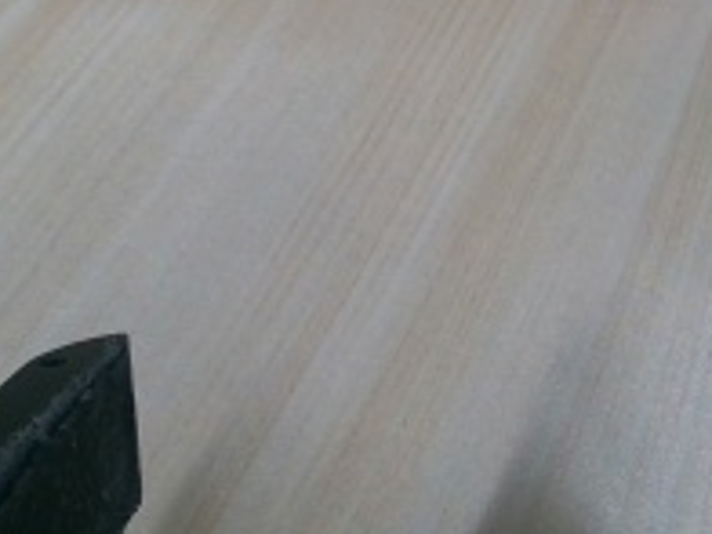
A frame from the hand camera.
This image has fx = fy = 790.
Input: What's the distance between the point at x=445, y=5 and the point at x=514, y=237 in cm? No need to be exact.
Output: 5 cm
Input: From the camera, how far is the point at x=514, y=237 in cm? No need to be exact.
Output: 14 cm
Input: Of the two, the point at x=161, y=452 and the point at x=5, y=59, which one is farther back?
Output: the point at x=5, y=59
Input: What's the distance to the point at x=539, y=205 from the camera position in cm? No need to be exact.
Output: 15 cm
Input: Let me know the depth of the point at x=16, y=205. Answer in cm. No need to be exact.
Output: 13 cm
